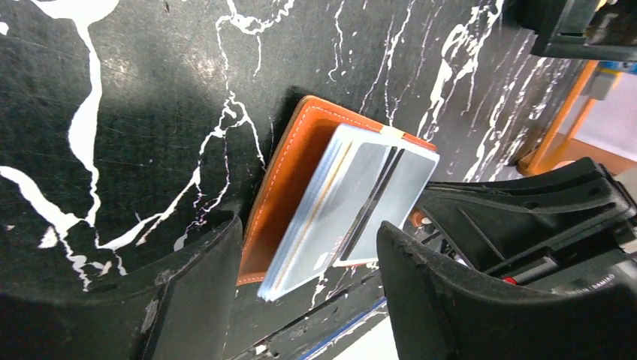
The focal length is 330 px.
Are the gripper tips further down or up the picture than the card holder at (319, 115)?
down

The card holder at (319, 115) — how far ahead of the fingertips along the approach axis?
3 cm

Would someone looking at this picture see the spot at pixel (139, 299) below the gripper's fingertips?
yes

